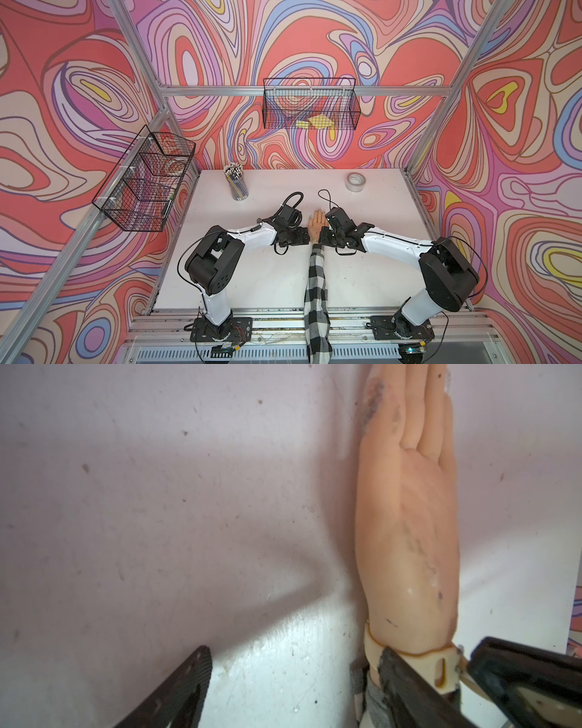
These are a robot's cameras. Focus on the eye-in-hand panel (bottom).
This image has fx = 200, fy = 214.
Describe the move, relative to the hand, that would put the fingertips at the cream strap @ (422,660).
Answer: 0.067 metres right, 0.008 metres down, 0.005 metres forward.
